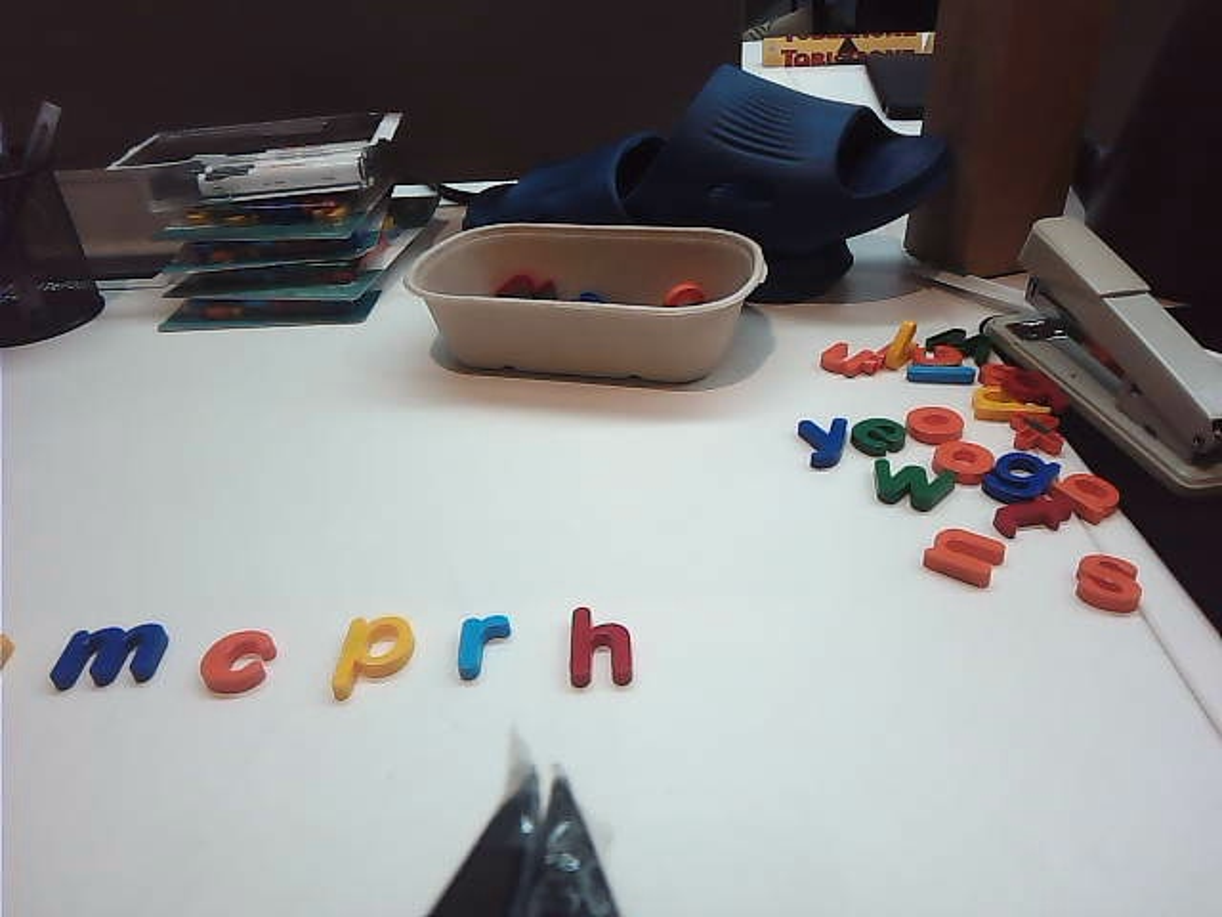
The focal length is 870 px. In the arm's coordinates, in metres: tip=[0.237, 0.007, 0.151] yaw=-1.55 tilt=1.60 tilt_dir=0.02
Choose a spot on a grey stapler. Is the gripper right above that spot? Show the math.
Grey stapler: pixel (1135, 373)
Spot straight below the gripper: below the image
Error right in the image ≈ 0.216 m
Error up in the image ≈ 0.279 m
Image right, in the arm's axes = (cos(yaw), sin(yaw)) = (cos(-1.55), sin(-1.55)) = (0.021, -1.000)
Image up, in the arm's axes = (-sin(yaw), cos(yaw)) = (1.000, 0.021)
Move = error right × image right + error up × image up = 0.216 × (0.021, -1.000) + 0.279 × (1.000, 0.021) = (0.284, -0.210) m
New position = tip + move = (0.237, 0.007) + (0.284, -0.210) = (0.521, -0.203) m
Length of the move = √(0.284² + (-0.210)²) = 0.353 m
Lined up (within 0.02 m)? 0.353 ≥ 0.02, so no
